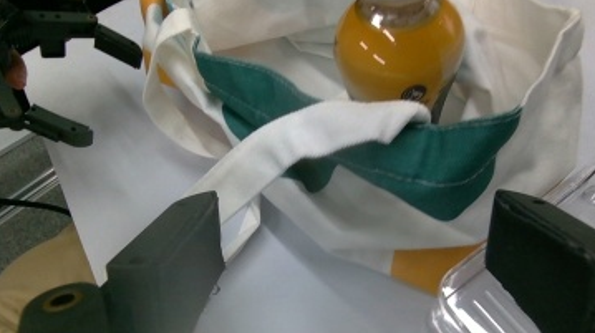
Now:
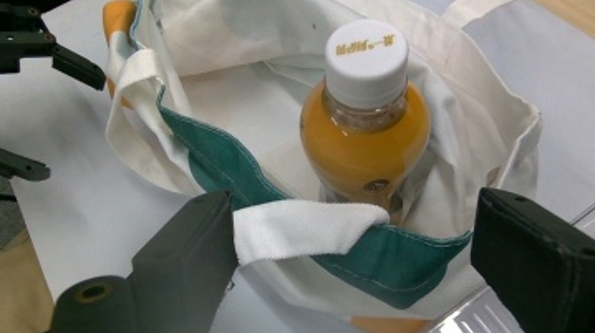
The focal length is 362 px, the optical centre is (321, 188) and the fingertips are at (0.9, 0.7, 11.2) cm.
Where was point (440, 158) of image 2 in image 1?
[474, 87]
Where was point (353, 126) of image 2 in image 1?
[389, 27]
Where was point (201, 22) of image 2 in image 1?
out of view
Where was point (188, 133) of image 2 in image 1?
[223, 76]
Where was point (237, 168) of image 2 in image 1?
[273, 96]
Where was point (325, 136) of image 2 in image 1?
[360, 44]
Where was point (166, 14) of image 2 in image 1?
out of view
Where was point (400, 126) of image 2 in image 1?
[435, 25]
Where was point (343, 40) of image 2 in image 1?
out of view
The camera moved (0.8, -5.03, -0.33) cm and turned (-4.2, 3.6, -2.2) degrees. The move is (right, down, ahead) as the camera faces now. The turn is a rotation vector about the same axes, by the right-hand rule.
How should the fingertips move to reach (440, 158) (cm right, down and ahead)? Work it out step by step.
Match in image 1: (474, 87)
Lens distortion: small
Without the rotation = (474, 87) rotated by (4.2, -3.6, 2.2) degrees = (455, 66)
Shift in y = 66 - 158 = -92 px
Pixels from centre = 66 - 188 = -122 px
Depth = (focal length × move down - pixels from centre × move ahead) / shift = (362 × (-5.03) - (-122) × (-0.33)) / (-92) = (-1820.86 - 40.26) / (-92) = -1861.12 / (-92) = 20.2 cm
Right of the camera = (x - centre x) × depth / focal length = (440 - 321) × 20.2 / 362 = 6.6 cm
Down from the camera = (y - centre y) × depth / focal length = (158 - 188) × 20.2 / 362 = -1.7 cm
From the fingertips = (right, down, depth) - fingertips = (6.6, -1.7, 20.2) - (0.9, 0.7, 11.2) = (5.7, -2.4, 9.0) cm
Would closing now pinch that exact spot? no
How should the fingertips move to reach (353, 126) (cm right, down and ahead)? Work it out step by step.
Match in image 1: (389, 27)
Lens distortion: small
Without the rotation = (389, 27) rotated by (4.2, -3.6, 2.2) degrees = (374, -2)
Shift in y = -2 - 126 = -128 px
Pixels from centre = -2 - 188 = -190 px
Depth = (focal length × move down - pixels from centre × move ahead) / shift = (362 × (-5.03) - (-190) × (-0.33)) / (-128) = (-1820.86 - 62.7) / (-128) = -1883.56 / (-128) = 14.7 cm
Right of the camera = (x - centre x) × depth / focal length = (353 - 321) × 14.7 / 362 = 1.3 cm
Down from the camera = (y - centre y) × depth / focal length = (126 - 188) × 14.7 / 362 = -2.5 cm
From the fingertips = (right, down, depth) - fingertips = (1.3, -2.5, 14.7) - (0.9, 0.7, 11.2) = (0.4, -3.2, 3.5) cm
Would closing now pinch that exact spot? no
